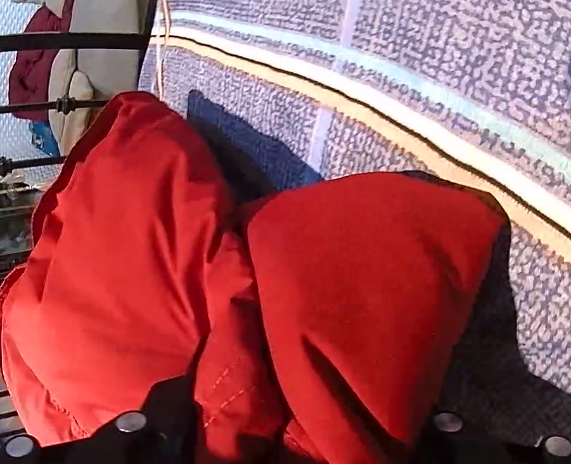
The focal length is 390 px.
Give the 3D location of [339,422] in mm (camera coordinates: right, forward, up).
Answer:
(11, 74, -40)

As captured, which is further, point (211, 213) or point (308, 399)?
point (211, 213)

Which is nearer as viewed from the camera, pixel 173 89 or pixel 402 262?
pixel 402 262

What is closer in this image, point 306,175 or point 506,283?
point 506,283

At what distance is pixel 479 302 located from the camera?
0.11 meters

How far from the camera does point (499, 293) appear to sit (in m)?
0.10

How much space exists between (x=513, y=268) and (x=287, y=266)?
0.210 feet

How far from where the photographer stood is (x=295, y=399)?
81 millimetres

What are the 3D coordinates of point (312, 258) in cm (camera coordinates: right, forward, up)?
(0.7, 9.7, -0.7)

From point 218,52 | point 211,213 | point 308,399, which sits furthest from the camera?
point 218,52

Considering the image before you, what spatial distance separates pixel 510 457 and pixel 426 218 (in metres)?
0.06

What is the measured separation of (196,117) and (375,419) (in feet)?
0.62

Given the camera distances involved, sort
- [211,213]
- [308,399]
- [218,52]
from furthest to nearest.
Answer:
[218,52] > [211,213] > [308,399]

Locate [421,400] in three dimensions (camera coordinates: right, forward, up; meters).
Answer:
(0.031, 0.079, -0.038)

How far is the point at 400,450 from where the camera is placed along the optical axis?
7.3 centimetres

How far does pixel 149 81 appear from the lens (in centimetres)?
26.4

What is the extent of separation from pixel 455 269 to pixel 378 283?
0.066 feet

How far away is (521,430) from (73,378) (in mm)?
160

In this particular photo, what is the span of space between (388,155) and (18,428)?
1396 mm

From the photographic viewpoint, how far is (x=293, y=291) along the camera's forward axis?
9.3 cm

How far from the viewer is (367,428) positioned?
0.07 meters

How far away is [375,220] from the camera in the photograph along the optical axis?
0.10 meters

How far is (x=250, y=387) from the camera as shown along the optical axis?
0.280 feet
